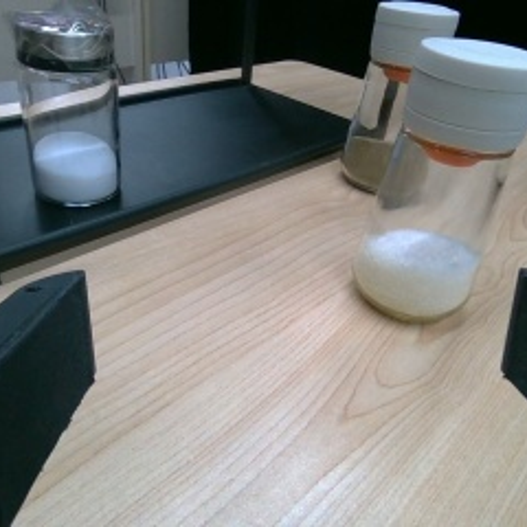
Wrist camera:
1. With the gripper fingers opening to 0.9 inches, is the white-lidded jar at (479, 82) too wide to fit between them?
Yes
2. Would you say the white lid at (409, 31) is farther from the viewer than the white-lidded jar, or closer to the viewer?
Farther
